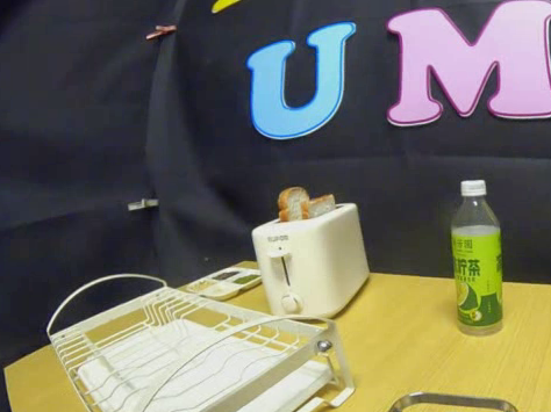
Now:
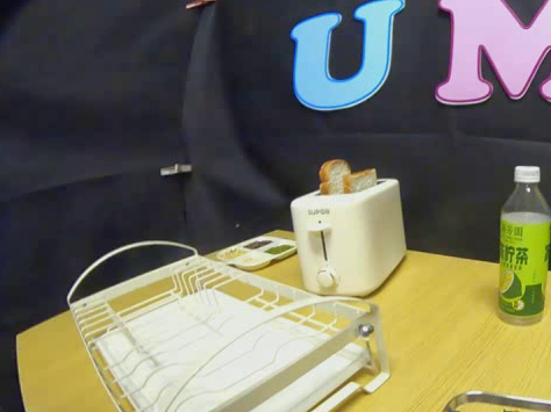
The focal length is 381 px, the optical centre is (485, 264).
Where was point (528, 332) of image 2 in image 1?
[488, 341]
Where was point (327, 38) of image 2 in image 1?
[282, 66]
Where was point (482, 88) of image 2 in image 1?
[433, 108]
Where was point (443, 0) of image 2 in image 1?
[392, 22]
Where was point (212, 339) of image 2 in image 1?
[185, 364]
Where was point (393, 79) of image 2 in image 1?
[346, 104]
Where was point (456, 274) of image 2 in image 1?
[417, 292]
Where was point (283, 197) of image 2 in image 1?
[246, 228]
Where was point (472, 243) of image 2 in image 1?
[432, 261]
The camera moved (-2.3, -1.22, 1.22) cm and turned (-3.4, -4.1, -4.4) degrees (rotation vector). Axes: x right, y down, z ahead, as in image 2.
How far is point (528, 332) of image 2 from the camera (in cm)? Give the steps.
Same point in image 1: (488, 341)
Lens distortion: too large to triangulate
Depth by eye ≈ 44.8 cm
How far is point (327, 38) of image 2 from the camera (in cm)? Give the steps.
Same point in image 1: (282, 66)
Lens distortion: too large to triangulate
Depth by eye ≈ 66.5 cm
